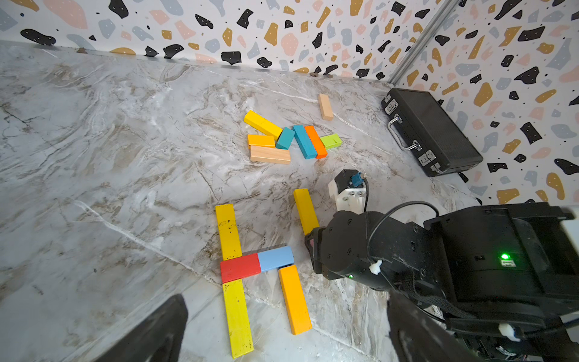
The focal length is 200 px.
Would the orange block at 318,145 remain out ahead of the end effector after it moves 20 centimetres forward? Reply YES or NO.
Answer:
YES
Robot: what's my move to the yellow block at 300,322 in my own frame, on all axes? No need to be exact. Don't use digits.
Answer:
Right by two centimetres, down by twenty-two centimetres, forward by thirteen centimetres
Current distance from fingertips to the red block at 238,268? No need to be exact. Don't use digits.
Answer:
Twenty-four centimetres
